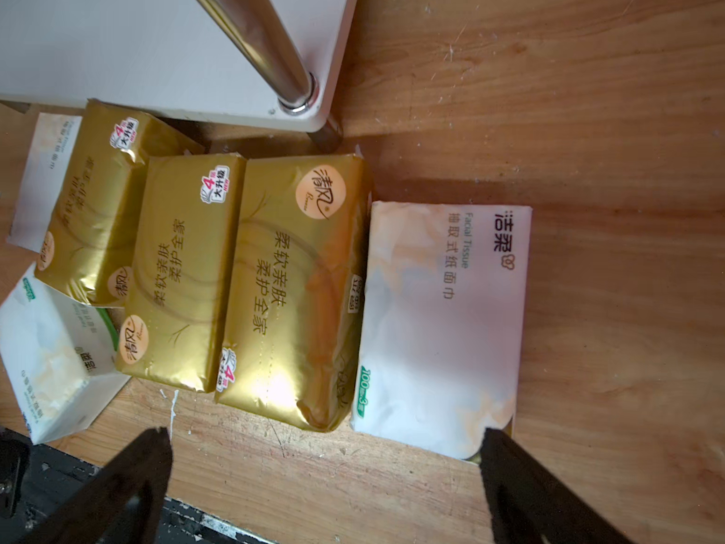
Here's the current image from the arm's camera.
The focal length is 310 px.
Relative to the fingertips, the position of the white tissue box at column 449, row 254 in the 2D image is higher.
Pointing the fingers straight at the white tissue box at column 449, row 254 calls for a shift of 6.6cm to the right and 1.6cm up.
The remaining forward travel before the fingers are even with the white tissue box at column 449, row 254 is 10.0cm.
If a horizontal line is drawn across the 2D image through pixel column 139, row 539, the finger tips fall above it.
